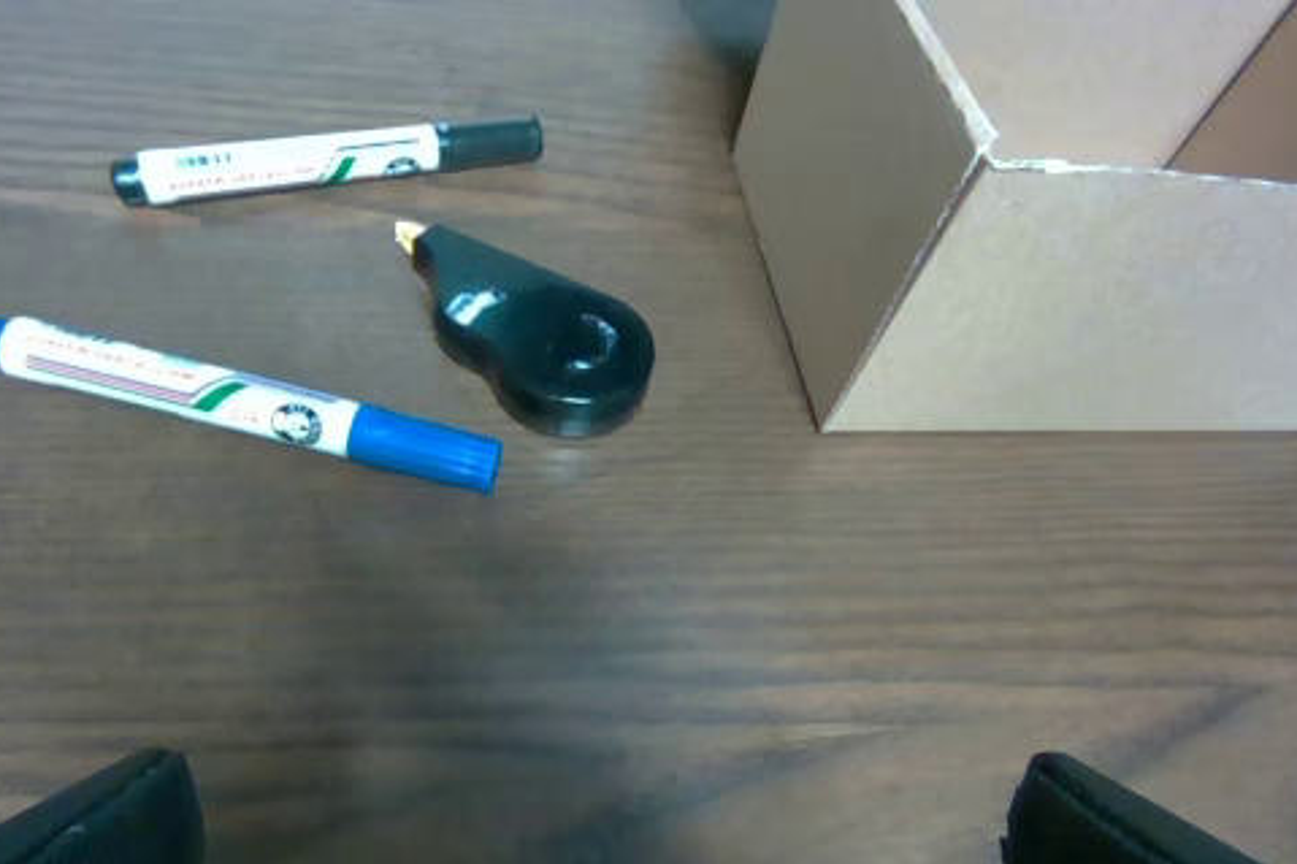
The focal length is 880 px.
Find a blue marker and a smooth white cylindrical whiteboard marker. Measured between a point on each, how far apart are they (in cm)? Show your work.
Blue marker: at (58, 356), depth ≈ 22.5 cm
Smooth white cylindrical whiteboard marker: at (166, 177), depth ≈ 26.8 cm
Difference in the image plane ≈ 6.2 cm
Depth difference = 26.8 - 22.5 = 4.3 cm
Total distance = sqrt(difference in the image plane^2 + depth difference^2) = sqrt(6.2^2 + 4.3^2) = 7.5 cm
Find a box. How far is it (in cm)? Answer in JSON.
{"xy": [1106, 201], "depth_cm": 19.5}
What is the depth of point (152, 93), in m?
0.310
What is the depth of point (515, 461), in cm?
24.6
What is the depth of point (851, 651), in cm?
22.8
